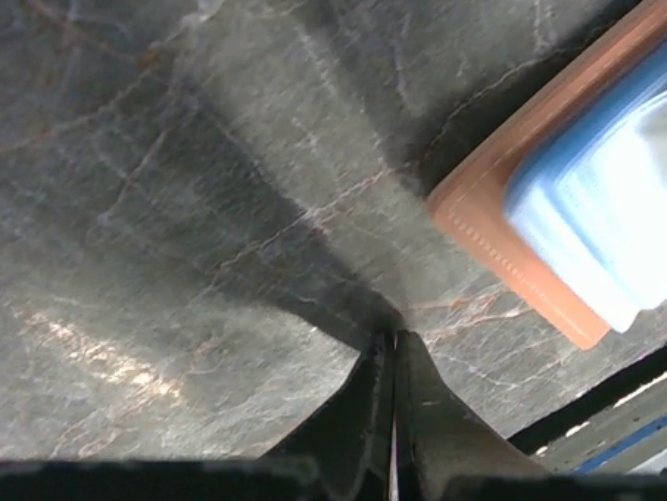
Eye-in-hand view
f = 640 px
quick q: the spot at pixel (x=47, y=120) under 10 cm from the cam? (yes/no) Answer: Yes.
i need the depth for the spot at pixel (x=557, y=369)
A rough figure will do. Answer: 20 cm.
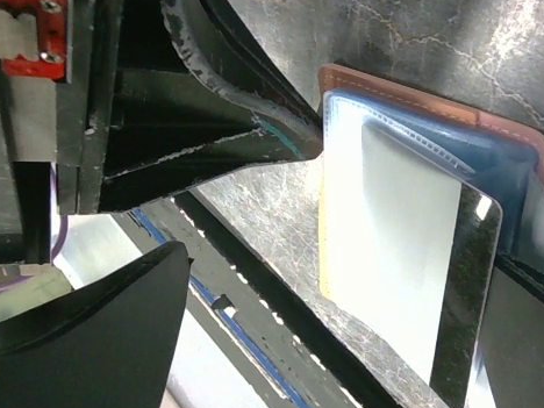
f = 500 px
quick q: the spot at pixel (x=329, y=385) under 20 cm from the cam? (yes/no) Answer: No.
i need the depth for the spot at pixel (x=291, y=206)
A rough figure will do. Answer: 22 cm.
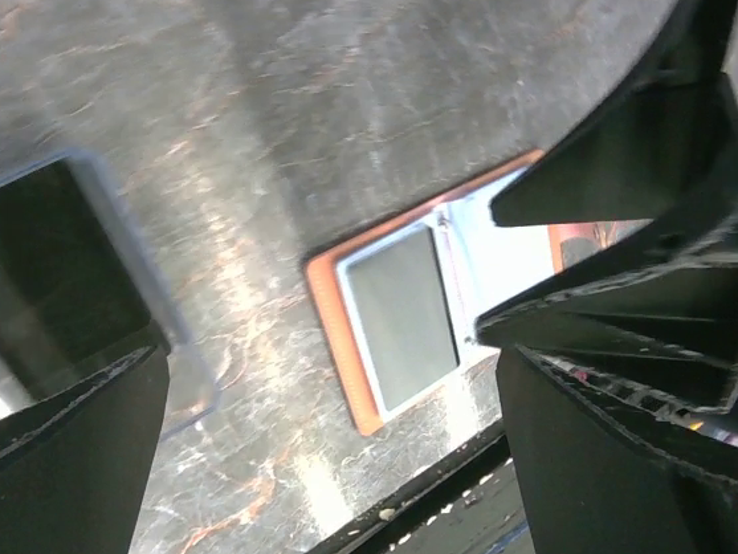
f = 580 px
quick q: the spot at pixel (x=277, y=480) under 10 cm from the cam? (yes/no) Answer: No.
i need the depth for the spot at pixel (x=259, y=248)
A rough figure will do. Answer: 25 cm.
